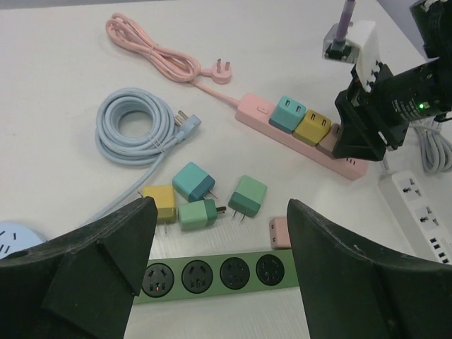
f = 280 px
**Question:** To drag the white power strip at pixel (426, 232) away from the green power strip at pixel (209, 275), should I pull it leftward in the picture?
**Answer:** No

**Question:** Discarding the one that sits lower in the picture, which of the pink power strip at pixel (255, 111) or the green power strip at pixel (209, 275) is kept?
**Answer:** The pink power strip

**Question:** Which sideways nudge to the pink plug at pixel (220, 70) is the risky one with the white power strip at pixel (426, 232) nearby, left or right from the camera's view?
**Answer:** Right

**Question:** If the camera's view of one object were obstructed by the other after lining them up, which would be doing the obstructing, the green power strip at pixel (209, 275) or the pink plug?
**Answer:** The green power strip

**Question:** In the camera image, with column numbers increasing rightward, does the pink power strip at pixel (255, 111) have a larger or smaller column number than the gripper?
**Answer:** Larger

